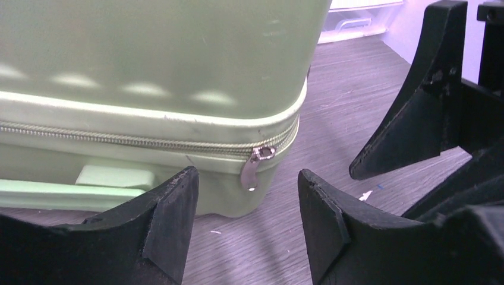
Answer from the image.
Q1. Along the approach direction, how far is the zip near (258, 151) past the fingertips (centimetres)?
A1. 0.6

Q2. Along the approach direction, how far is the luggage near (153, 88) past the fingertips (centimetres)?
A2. 1.0

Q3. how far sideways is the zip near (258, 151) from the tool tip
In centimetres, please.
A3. 0.6 to the right

